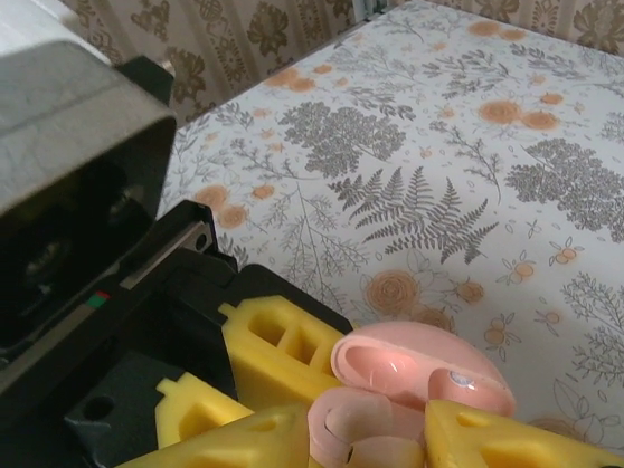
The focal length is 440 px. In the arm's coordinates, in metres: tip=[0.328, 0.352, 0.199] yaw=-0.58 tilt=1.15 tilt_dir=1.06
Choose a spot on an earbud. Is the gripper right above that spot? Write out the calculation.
Earbud: pixel (386, 465)
Going straight down, the gripper lands at: (373, 437)
Error right in the image ≈ 0.002 m
Error up in the image ≈ -0.006 m
Image right, in the arm's axes = (cos(yaw), sin(yaw)) = (cos(-0.58), sin(-0.58)) = (0.836, -0.548)
Image up, in the arm's axes = (-sin(yaw), cos(yaw)) = (0.548, 0.836)
Move = error right × image right + error up × image up = 0.002 × (0.836, -0.548) + (-0.006) × (0.548, 0.836) = (-0.002, -0.006) m
New position = tip + move = (0.328, 0.352) + (-0.002, -0.006) = (0.326, 0.346) m
Length of the move = √((-0.002)² + (-0.006)²) = 0.006 m
Lined up (within 0.02 m)? 0.006 < 0.02, so yes
